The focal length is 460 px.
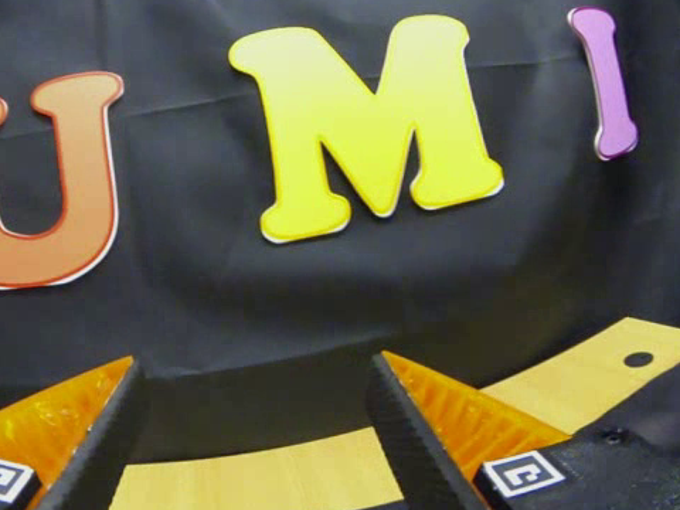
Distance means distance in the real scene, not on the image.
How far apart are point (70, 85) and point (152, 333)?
36.5 centimetres

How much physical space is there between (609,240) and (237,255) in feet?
2.161

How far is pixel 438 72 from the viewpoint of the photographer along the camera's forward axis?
584 mm

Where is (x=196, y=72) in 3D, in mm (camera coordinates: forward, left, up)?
(492, 173, 252)

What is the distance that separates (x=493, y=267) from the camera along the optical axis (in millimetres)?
655

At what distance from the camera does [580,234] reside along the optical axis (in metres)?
0.708

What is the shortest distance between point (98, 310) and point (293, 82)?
40.8 cm

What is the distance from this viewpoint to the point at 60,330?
1.594ft

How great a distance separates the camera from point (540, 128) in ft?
2.140

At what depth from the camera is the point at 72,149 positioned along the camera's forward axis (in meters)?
0.458

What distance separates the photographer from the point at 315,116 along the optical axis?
542 millimetres

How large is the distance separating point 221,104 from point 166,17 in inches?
6.13

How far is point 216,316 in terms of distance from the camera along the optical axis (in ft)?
1.776

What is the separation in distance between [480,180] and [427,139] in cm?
10.8

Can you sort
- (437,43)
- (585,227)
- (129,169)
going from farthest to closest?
1. (585,227)
2. (437,43)
3. (129,169)

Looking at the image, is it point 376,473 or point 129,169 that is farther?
point 376,473

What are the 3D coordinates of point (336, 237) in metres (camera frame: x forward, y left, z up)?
(0.572, 0.004, 0.025)

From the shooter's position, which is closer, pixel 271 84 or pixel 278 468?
pixel 271 84

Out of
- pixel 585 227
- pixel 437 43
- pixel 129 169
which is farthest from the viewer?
pixel 585 227

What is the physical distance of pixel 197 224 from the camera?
519mm

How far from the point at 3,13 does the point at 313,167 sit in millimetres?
492

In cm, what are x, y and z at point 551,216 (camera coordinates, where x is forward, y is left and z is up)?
(67.9, -34.5, 5.8)

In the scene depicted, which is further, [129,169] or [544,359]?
[544,359]
